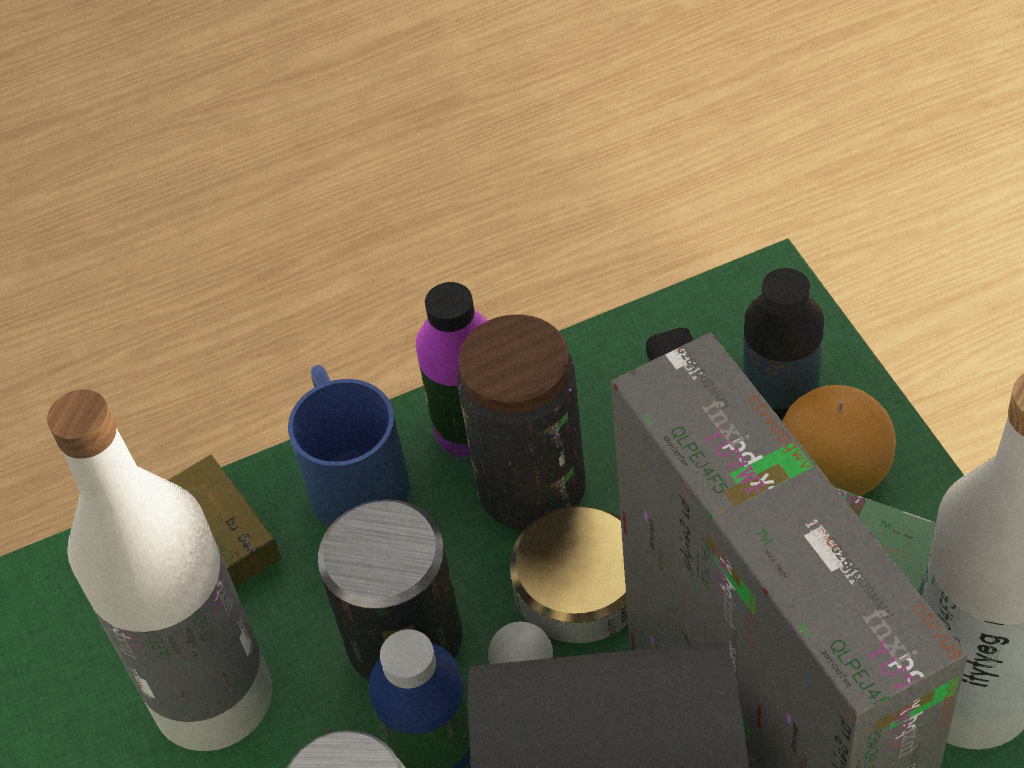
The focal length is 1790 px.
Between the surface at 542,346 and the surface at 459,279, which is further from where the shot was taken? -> The surface at 459,279
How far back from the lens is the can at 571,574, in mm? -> 1108 mm
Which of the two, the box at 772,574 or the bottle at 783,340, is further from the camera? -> The bottle
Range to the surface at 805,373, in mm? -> 1167 mm
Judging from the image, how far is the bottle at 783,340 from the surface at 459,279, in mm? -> 1019 mm
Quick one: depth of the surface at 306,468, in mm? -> 1136 mm
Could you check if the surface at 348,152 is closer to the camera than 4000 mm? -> Yes
